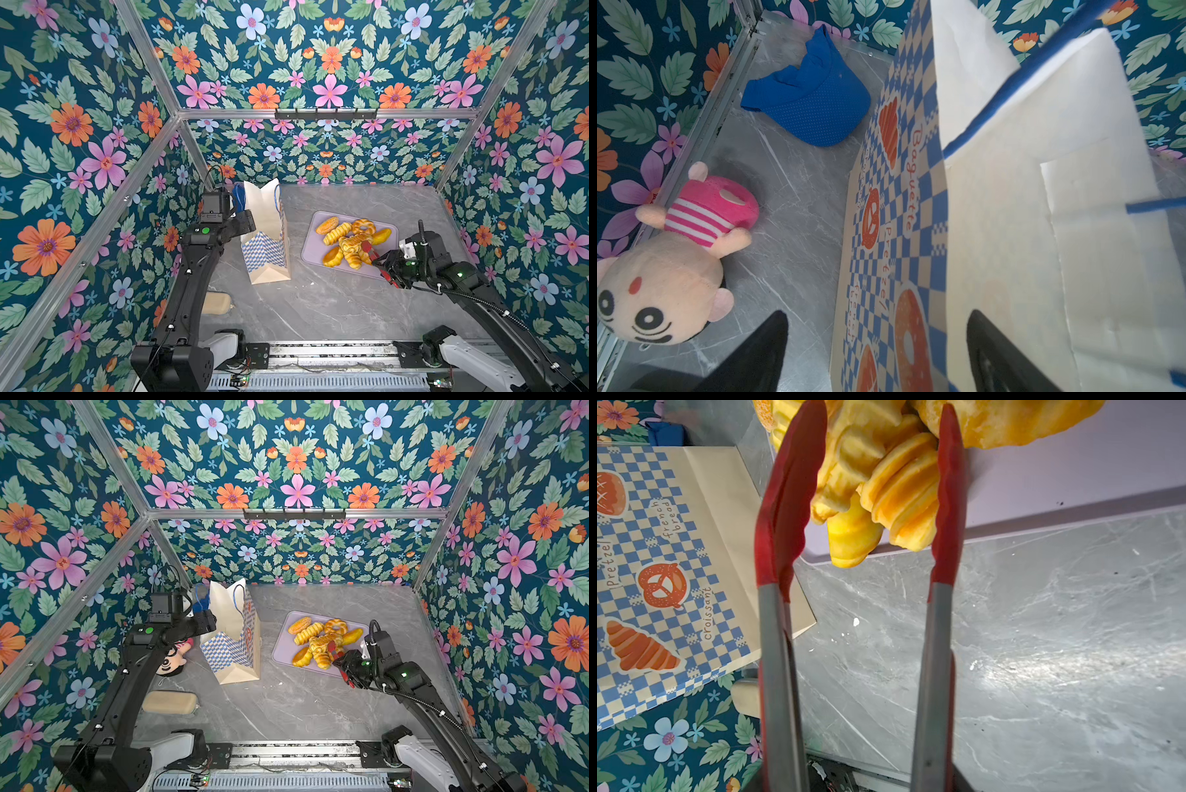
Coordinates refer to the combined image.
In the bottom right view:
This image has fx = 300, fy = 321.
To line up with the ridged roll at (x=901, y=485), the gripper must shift right.
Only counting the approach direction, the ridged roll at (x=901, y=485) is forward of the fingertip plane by 6.0 inches.
